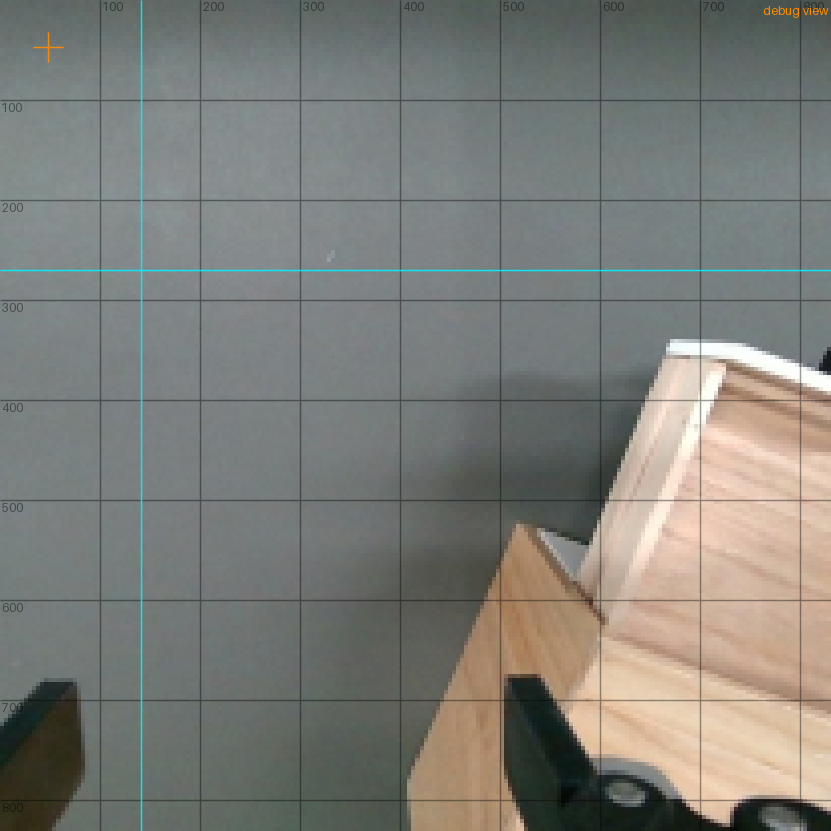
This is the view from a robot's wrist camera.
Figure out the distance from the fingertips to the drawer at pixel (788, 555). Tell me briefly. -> My estimate: 41.2 cm.
